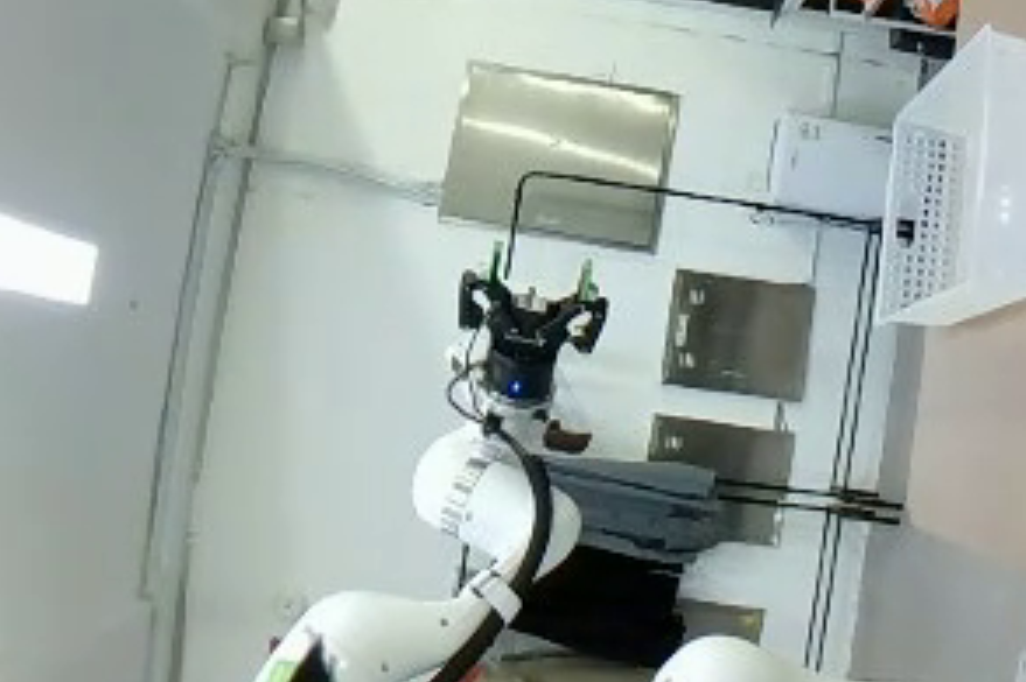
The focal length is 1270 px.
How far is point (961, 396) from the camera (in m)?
1.15
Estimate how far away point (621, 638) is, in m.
3.98
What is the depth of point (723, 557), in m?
4.10
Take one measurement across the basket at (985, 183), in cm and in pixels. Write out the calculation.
True size ~ 24.4 cm
Opposite edges: (966, 320), (989, 30)
Size in the image = sqrt((989 - 966)**2 + (320 - 30)**2) = 291 px
